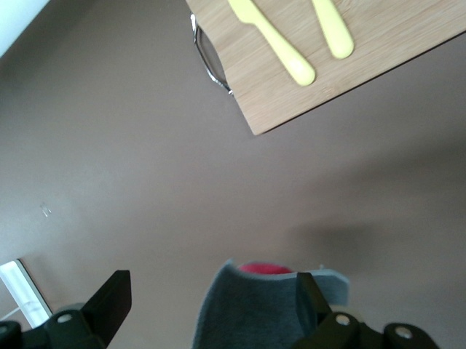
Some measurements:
The gripper tips — how far from the grey cloth at (255, 309)? Tell me briefly.

Close to 3.2 cm.

